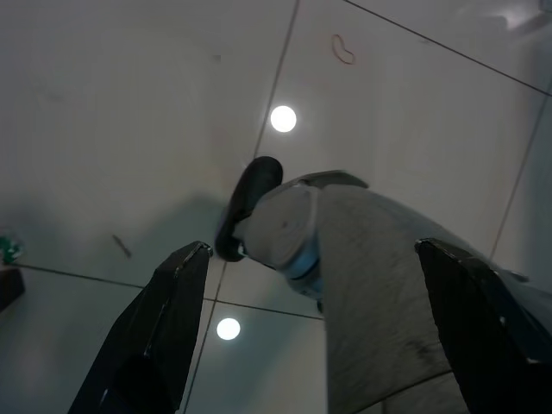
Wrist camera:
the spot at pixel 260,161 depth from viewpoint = 21.9 inches
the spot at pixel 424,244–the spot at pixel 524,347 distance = 1.8 inches
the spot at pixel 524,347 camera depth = 2.6 inches
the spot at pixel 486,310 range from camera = 3.0 inches
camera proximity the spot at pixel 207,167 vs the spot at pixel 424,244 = The spot at pixel 424,244
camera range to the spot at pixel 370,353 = 4.7 inches
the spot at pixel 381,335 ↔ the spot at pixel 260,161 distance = 17.9 inches
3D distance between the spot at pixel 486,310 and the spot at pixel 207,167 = 21.5 inches
